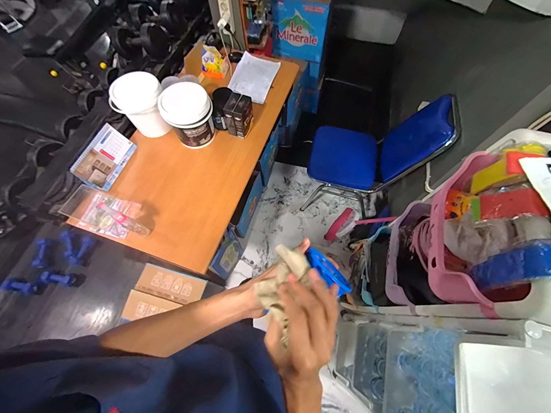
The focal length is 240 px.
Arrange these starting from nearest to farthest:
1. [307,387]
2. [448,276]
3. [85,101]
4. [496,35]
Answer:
[307,387]
[448,276]
[496,35]
[85,101]

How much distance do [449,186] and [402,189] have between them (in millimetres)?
1038

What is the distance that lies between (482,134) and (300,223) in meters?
1.190

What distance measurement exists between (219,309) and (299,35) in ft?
6.554

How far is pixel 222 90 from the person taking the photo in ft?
3.815

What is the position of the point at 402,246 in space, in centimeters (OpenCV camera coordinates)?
(47.4, 14.8, 88.4)

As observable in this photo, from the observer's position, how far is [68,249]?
6.005 ft

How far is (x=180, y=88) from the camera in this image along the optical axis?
3.279 ft

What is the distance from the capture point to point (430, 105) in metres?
1.270

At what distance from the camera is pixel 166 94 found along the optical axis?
1001 millimetres

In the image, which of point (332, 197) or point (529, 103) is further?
point (332, 197)

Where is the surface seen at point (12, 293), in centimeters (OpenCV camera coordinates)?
(-197.2, 65.5, 178.0)

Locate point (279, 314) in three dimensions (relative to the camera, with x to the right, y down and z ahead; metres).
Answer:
(0.005, 0.138, 0.305)

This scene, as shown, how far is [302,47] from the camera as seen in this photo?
72.32 inches

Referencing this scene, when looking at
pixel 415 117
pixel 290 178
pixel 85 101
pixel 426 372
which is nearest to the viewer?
pixel 426 372

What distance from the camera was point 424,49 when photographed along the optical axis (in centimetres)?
197.1

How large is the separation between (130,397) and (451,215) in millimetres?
771

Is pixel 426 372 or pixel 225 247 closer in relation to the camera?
pixel 426 372

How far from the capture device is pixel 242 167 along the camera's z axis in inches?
42.05

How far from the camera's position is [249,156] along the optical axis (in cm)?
109.3

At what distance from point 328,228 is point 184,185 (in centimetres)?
116.7

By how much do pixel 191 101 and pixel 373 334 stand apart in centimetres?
132.8

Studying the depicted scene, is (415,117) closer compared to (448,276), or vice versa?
(448,276)
